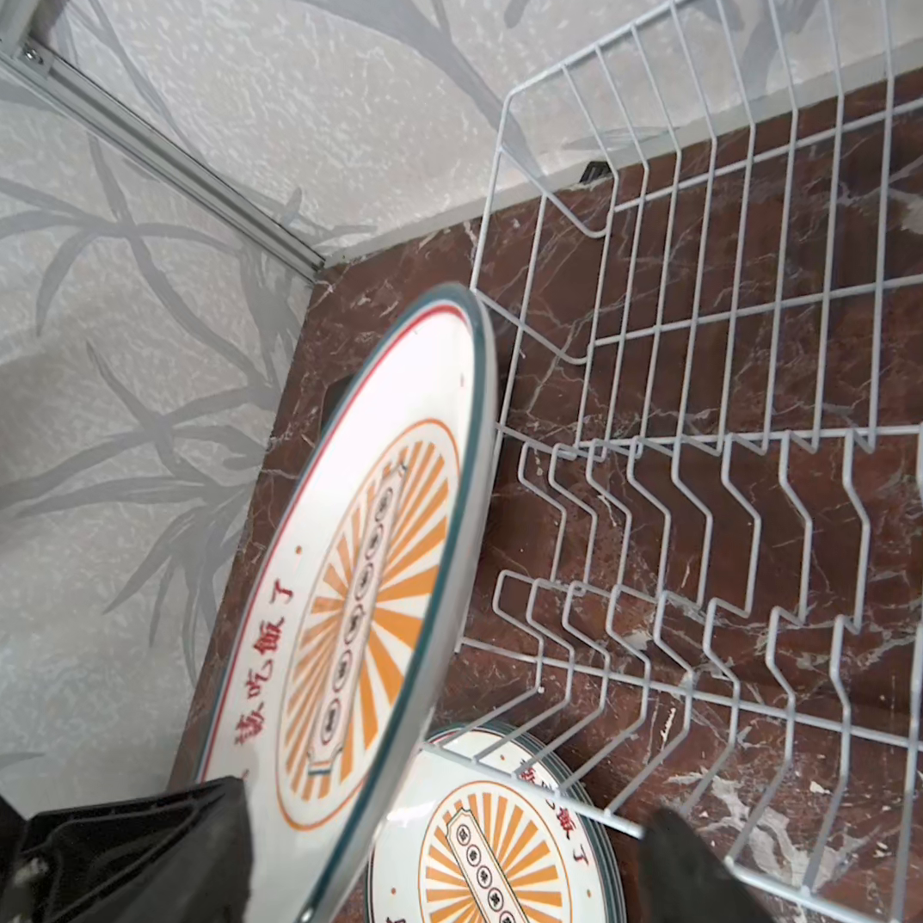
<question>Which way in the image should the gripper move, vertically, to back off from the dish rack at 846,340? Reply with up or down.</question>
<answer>down</answer>
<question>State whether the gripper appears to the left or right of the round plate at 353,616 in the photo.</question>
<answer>right</answer>
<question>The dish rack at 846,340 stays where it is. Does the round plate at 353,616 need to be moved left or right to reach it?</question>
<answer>right</answer>
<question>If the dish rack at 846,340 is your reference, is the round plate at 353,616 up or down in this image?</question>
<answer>down</answer>
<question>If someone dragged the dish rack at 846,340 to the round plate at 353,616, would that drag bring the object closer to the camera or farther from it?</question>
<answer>closer</answer>
